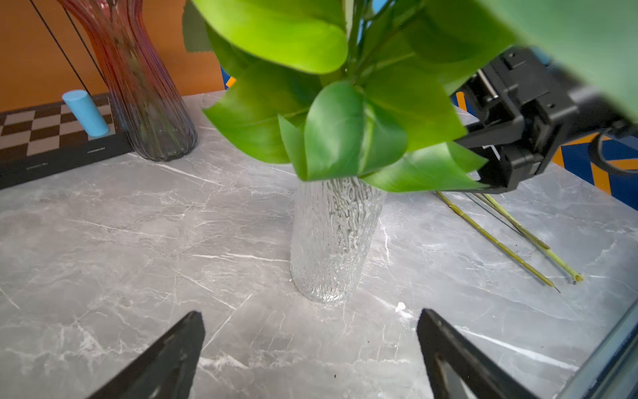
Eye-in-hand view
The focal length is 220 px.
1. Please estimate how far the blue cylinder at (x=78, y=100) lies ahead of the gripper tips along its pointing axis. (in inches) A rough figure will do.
That'd be 11 in.
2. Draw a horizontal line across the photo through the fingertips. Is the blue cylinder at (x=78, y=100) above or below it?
The blue cylinder at (x=78, y=100) appears above the fingertips in the photo.
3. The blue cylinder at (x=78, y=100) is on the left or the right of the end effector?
Easy: left.
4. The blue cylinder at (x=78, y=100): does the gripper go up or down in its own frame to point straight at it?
It's up in the gripper's frame.
